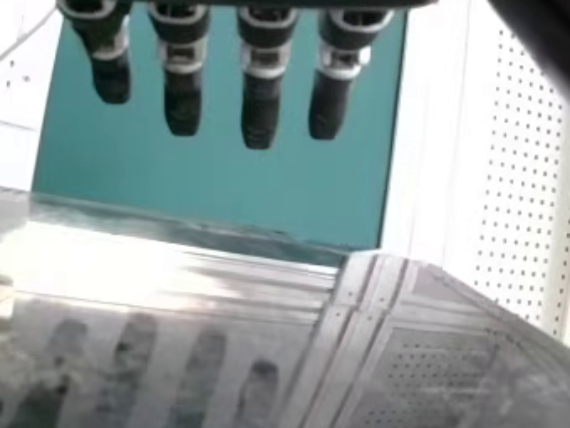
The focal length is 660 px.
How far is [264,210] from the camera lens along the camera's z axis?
59.6cm

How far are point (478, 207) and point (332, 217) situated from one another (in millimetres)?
170

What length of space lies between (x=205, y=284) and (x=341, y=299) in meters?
0.032

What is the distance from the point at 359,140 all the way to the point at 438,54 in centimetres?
15.4

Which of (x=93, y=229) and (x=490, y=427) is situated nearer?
(x=490, y=427)

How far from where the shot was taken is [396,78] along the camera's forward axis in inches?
26.98

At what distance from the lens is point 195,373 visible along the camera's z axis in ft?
0.338

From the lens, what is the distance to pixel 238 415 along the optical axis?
0.094 meters

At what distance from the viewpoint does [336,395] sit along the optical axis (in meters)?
0.108

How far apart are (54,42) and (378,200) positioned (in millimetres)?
339

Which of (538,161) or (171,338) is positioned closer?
(171,338)

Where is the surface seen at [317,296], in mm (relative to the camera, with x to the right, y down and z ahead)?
(7, 19, 151)

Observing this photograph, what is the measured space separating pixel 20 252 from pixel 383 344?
0.076 metres

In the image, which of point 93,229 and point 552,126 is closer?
point 93,229

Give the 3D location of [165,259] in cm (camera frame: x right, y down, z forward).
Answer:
(-2.7, 1.0, 14.9)

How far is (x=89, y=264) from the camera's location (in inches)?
5.34

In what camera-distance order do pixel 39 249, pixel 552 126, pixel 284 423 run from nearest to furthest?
pixel 284 423
pixel 39 249
pixel 552 126

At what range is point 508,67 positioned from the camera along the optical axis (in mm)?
753

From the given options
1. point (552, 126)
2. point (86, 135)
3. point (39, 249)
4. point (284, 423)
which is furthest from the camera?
point (552, 126)

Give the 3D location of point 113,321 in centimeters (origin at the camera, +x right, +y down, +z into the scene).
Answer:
(-3.0, 1.9, 11.3)

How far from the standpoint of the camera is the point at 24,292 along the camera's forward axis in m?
0.114

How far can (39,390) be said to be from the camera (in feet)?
0.284

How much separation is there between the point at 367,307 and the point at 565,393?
48 mm
